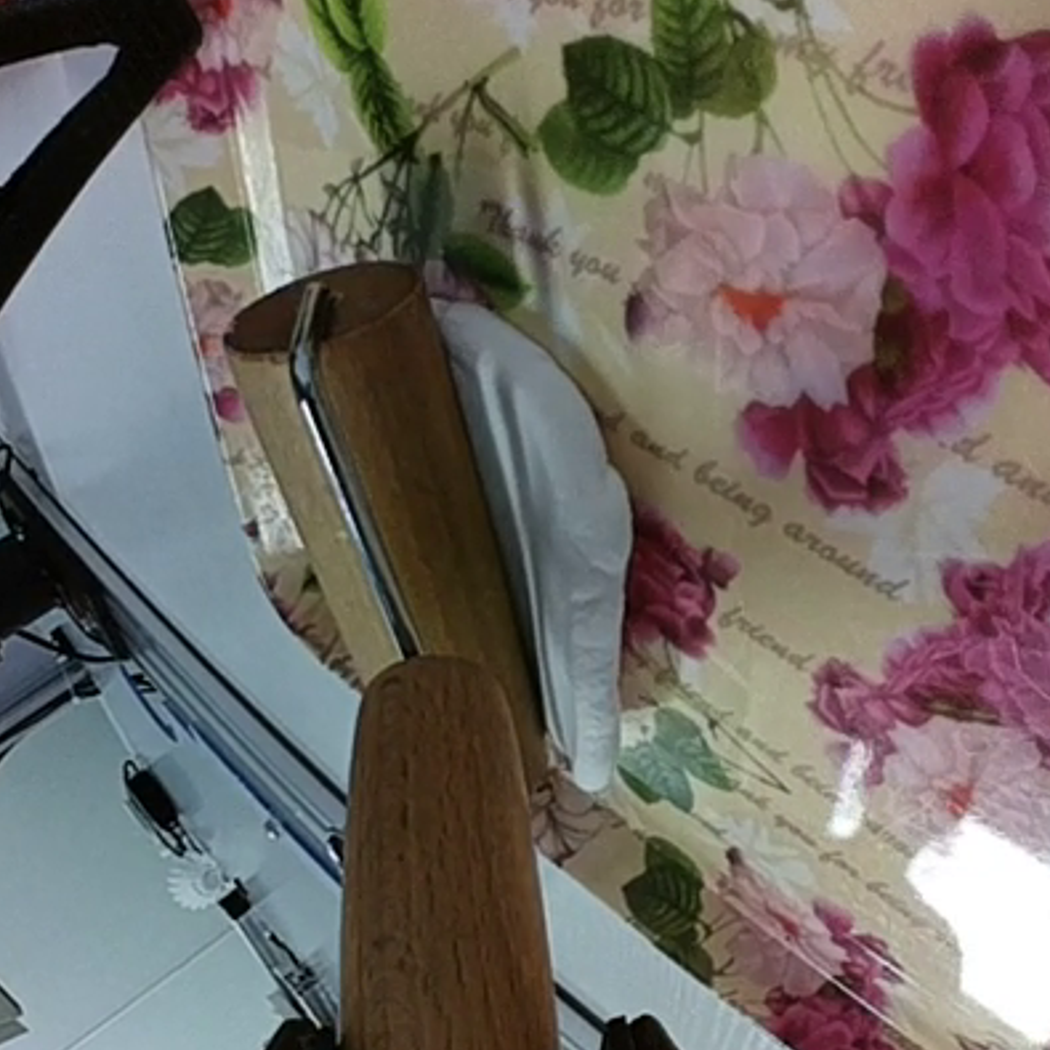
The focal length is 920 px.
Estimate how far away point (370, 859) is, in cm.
10.8
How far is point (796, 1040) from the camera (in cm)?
16.9
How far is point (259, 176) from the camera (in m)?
0.163
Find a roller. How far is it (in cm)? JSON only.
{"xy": [392, 458], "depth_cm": 12.3}
